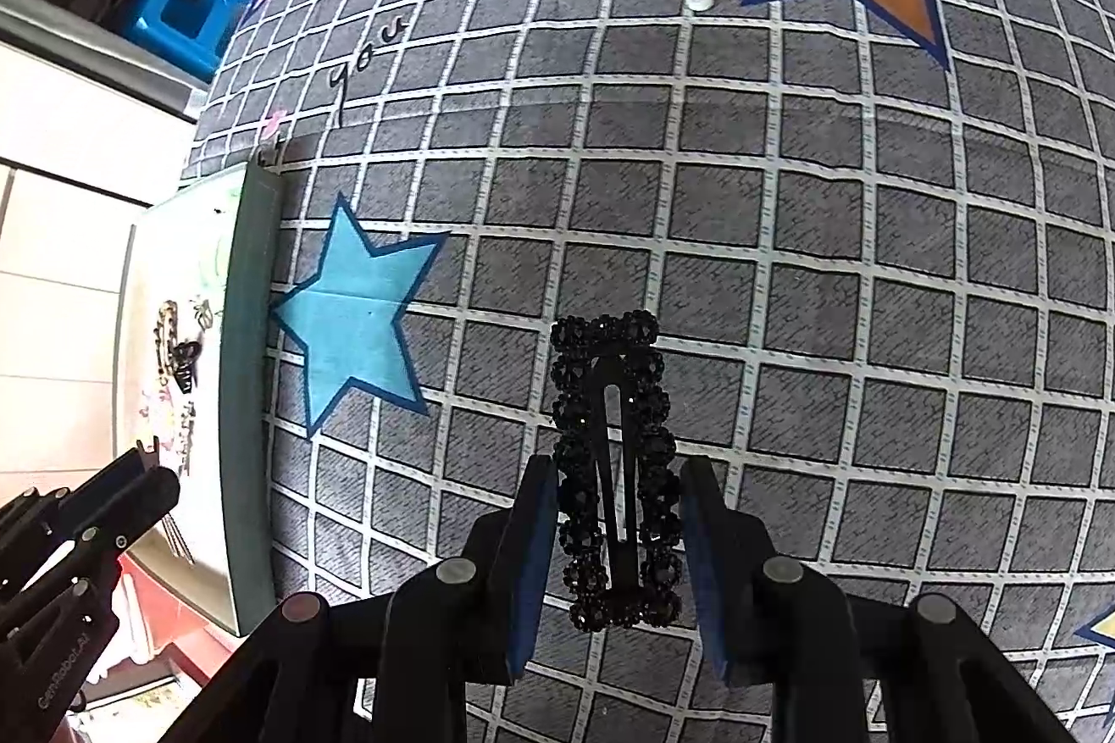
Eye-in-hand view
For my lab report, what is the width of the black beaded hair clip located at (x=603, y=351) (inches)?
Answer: 1 inch
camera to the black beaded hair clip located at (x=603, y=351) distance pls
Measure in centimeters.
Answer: 13 centimeters
